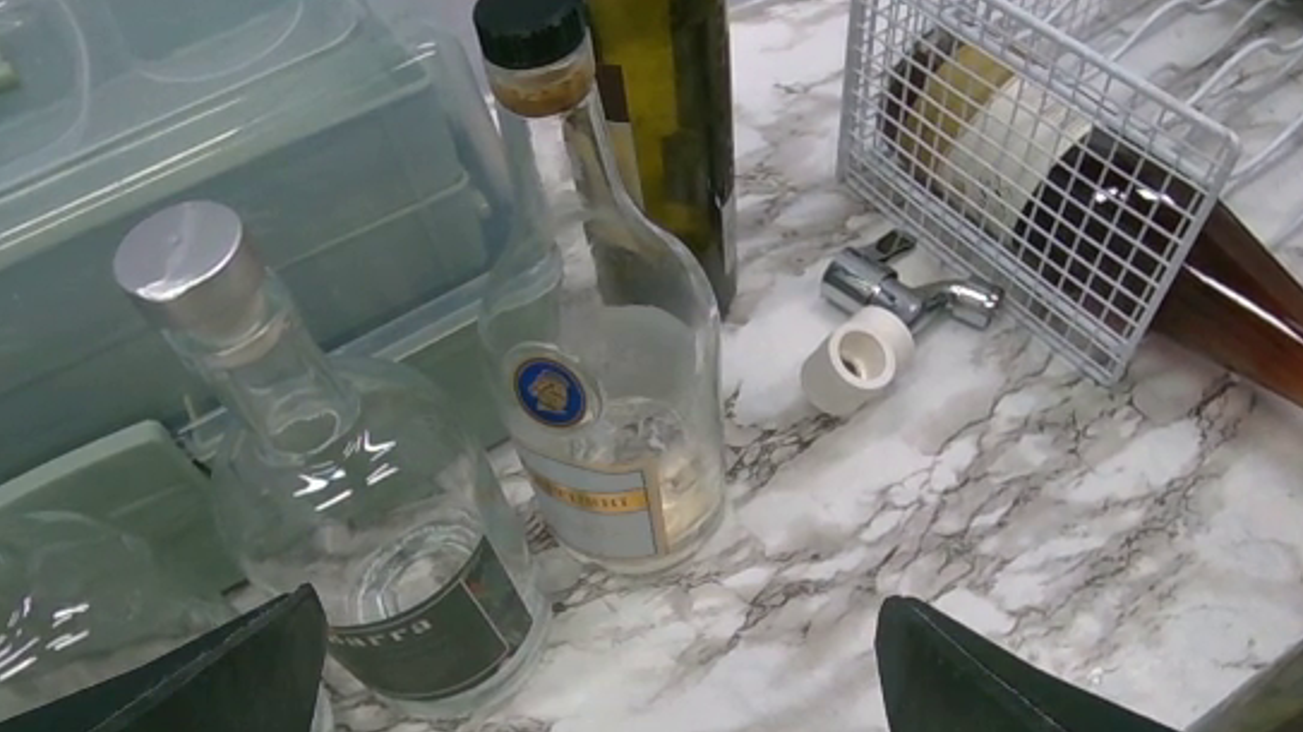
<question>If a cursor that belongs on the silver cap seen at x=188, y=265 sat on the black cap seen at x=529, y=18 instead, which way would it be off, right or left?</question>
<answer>right</answer>
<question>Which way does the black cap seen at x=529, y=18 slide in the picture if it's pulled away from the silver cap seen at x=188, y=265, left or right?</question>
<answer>right</answer>
